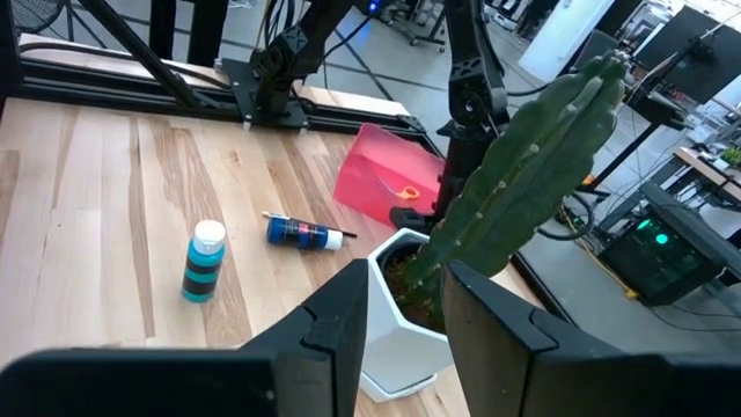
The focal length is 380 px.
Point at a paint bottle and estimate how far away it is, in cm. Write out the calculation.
Pixel: (206, 248)
Opposite edges: (187, 258), (221, 263)
Size in the image = sqrt((221 - 187)^2 + (263 - 258)^2) = 34 px
Physical size: about 3.2 cm
Distance from the camera = focal length * physical size / size in the image = 380 * 3.2 / 34 = 35.8 cm
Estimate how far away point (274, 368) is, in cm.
3.5
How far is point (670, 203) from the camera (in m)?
2.639
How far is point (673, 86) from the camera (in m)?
2.644
